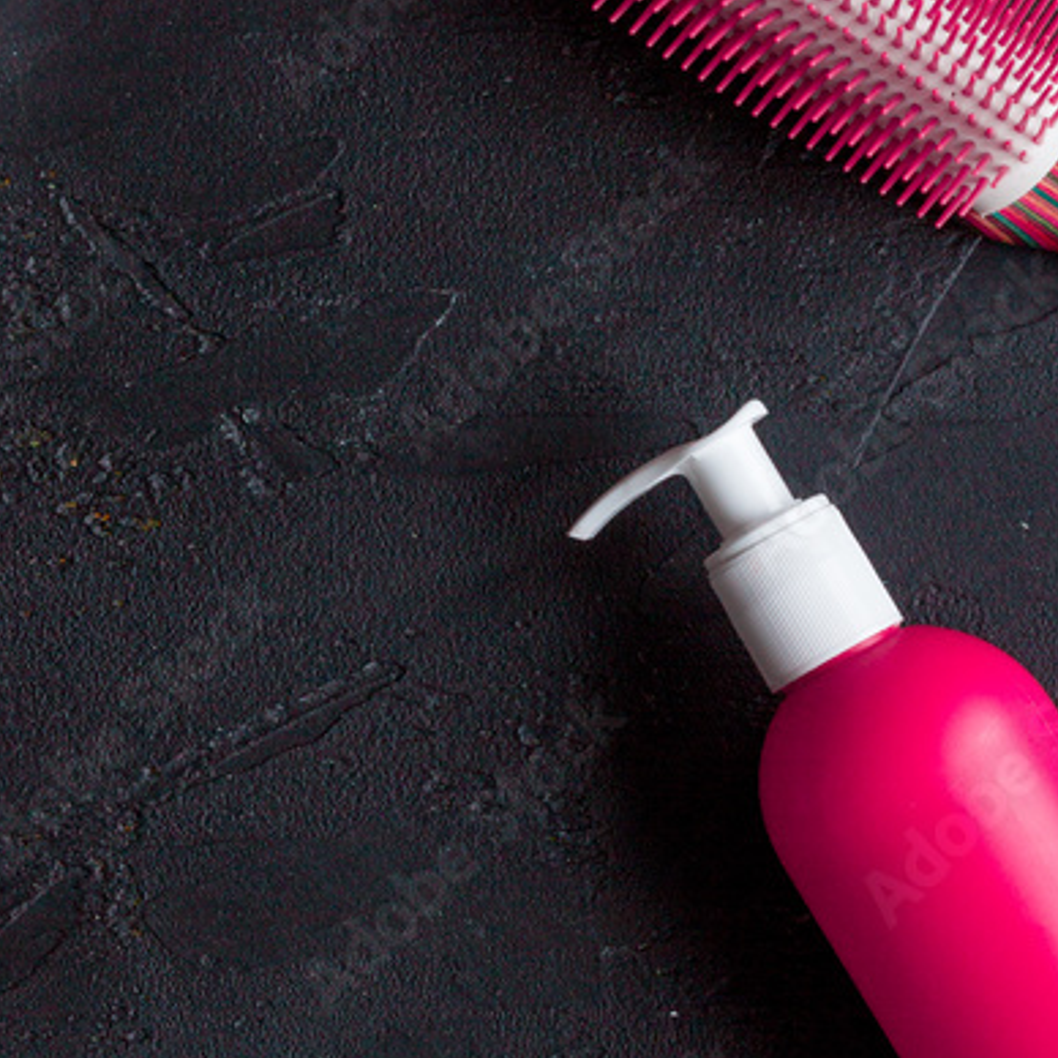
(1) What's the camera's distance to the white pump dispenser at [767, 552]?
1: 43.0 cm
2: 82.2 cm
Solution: 1
